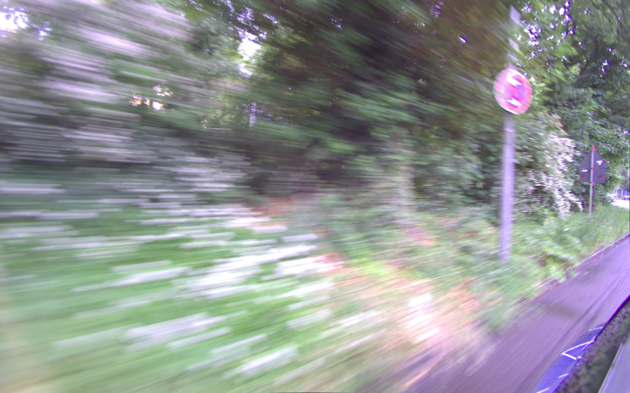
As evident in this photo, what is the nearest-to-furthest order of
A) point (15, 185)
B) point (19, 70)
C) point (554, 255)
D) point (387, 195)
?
point (15, 185)
point (19, 70)
point (387, 195)
point (554, 255)

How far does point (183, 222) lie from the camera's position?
3526mm

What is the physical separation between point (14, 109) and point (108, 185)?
40.9 inches

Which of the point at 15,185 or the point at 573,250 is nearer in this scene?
the point at 15,185

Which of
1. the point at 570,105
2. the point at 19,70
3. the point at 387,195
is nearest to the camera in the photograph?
the point at 19,70

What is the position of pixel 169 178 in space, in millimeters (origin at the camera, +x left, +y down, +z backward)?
(1632, -158, -3770)

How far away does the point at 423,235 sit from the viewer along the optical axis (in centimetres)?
493

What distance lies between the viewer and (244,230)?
3.64 meters

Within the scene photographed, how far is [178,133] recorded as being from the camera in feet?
13.8

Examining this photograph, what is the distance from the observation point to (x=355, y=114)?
13.5 ft

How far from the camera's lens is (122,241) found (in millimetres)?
3225

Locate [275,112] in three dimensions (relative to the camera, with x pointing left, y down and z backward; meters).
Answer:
(0.50, -1.10, -4.62)

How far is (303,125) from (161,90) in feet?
6.92

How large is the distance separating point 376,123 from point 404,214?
1329 millimetres

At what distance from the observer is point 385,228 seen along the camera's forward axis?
4522mm

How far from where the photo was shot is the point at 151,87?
2.98 metres

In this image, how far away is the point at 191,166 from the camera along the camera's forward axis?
3.75m

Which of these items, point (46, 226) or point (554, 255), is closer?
point (46, 226)

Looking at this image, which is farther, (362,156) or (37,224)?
(362,156)

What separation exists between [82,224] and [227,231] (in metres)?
1.36

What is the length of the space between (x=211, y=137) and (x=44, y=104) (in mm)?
1804

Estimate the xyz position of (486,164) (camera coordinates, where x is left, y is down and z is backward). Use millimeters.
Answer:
(-4716, -734, -8736)

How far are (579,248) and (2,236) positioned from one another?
9239mm
